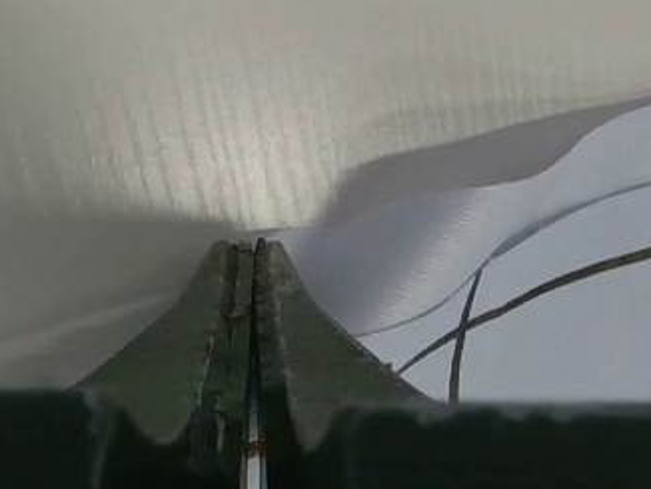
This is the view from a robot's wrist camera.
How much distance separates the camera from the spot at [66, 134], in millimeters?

approximately 133 millimeters

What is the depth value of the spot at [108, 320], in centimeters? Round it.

approximately 14 centimeters

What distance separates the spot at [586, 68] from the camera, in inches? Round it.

approximately 7 inches

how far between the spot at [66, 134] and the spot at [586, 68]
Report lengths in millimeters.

approximately 120 millimeters

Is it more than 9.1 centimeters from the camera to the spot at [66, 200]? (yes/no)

yes

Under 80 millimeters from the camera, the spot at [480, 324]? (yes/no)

no

